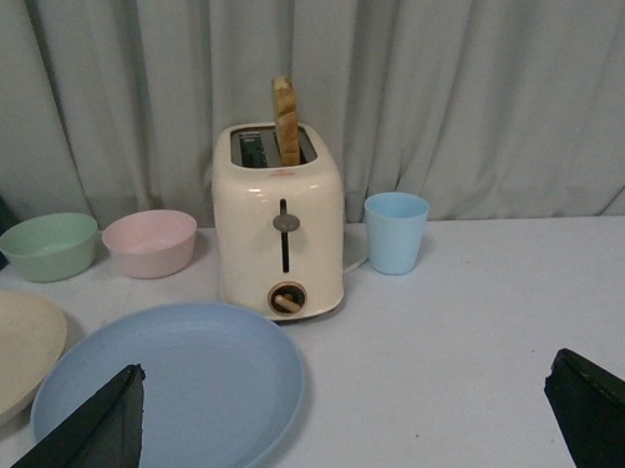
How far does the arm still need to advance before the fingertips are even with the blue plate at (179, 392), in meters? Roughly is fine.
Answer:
0.25 m
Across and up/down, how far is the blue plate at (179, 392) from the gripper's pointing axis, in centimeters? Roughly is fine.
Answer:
10 cm left, 26 cm down
